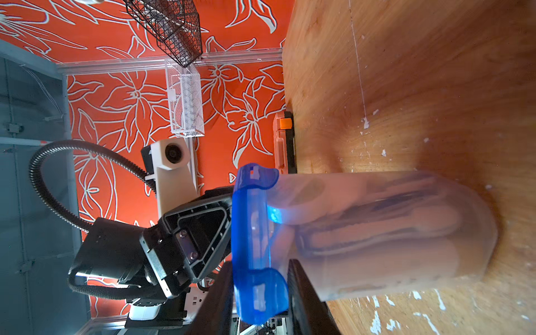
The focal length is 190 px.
Q1. Need depth of the toiletry kit @ x=377, y=229 from the camera. Answer in metres. Format: JSON
A1. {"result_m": 0.106}

Q2. In the gripper's frame of reference, is the toiletry kit @ x=377, y=229 up or down from the jaws' axis, and how much, in metres? Format: JSON Use signs: + is up.
A2. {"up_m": 0.009}

Q3. How far must the arm move sideways so the gripper is aligned with the toiletry kit @ x=377, y=229, in metres? Format: JSON Positive means right.
A3. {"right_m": 0.065}

